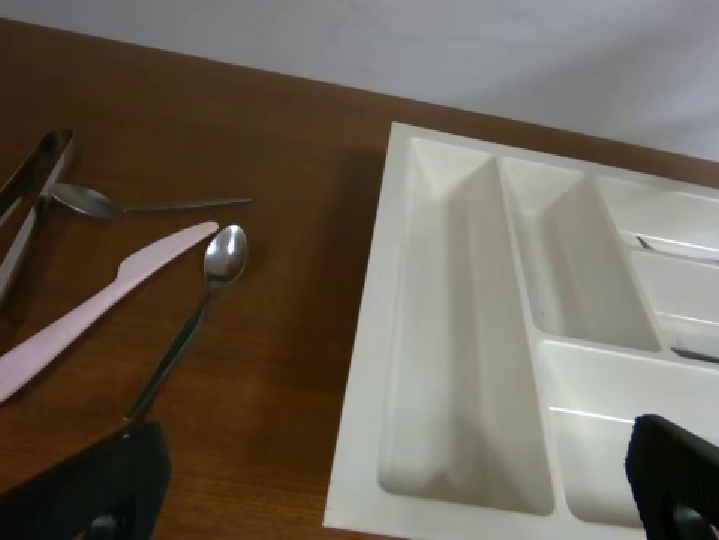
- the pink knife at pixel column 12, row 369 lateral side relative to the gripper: Left.
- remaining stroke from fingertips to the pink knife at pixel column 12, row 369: 0.122 m.
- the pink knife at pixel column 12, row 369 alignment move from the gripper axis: Left 0.193 m, down 0.077 m.
